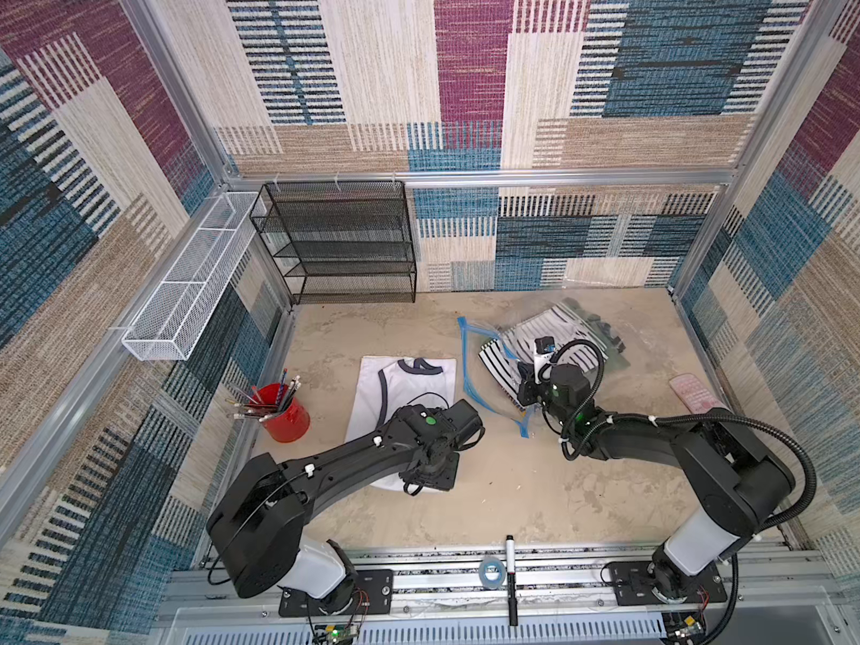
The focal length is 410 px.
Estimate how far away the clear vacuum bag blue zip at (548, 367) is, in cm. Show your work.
Physical size ≈ 43.1 cm
Edge pixels: (468, 381), (628, 353)
Size in pixels = √((628 − 468)² + (381 − 353)²) = 162 px
Depth = focal length × physical size / size in pixels = 410 × 43.1 / 162 = 109.1 cm
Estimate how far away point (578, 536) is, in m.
0.812
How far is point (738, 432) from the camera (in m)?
0.502
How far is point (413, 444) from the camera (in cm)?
56.0
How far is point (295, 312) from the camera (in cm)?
122.7
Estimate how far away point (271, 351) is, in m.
1.170
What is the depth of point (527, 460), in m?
0.915
